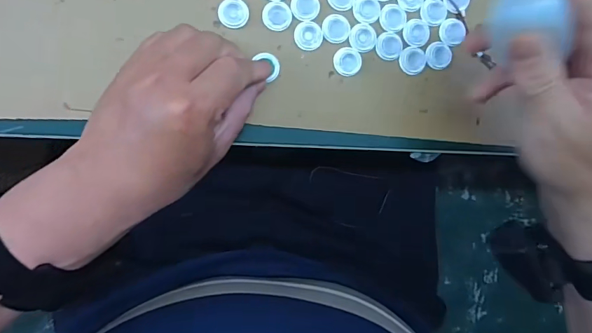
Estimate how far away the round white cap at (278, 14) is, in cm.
31.3
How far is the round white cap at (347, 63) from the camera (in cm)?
32.2
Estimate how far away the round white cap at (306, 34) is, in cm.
31.8
